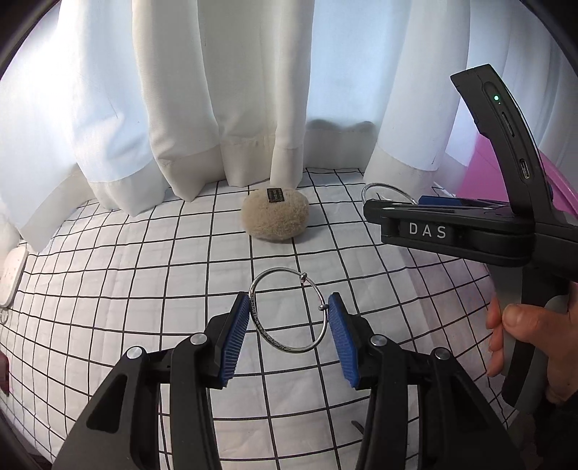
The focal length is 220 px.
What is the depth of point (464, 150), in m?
0.271
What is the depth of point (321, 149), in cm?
32.8
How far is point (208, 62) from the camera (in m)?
0.174
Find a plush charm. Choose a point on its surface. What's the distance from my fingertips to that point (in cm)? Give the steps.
Where the fingertips would meet: pixel (288, 299), depth ≈ 13.1 cm
Plush charm: pixel (271, 213), depth ≈ 22.7 cm
Ahead = object depth - fingertip depth = 22.7 - 13.1 = 9.6 cm
Right of the fingertips ≈ -1.7 cm
Down from the fingertips ≈ -6.4 cm
Total distance = √(ahead² + right² + down²) = √(9.6² + (-1.7)² + (-6.4)²) = 11.7 cm
